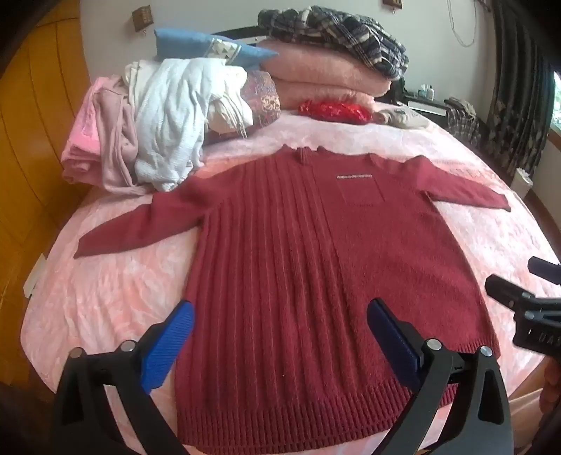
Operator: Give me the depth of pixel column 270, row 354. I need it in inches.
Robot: ~8.9 in
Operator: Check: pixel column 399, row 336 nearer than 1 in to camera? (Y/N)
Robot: N
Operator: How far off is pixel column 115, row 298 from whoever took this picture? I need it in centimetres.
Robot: ~29.0 cm
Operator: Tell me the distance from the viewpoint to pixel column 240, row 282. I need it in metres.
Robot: ~0.297 m
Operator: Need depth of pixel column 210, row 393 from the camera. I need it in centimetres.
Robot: ~19.4 cm
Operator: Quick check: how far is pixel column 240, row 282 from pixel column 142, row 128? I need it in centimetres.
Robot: ~50.6 cm
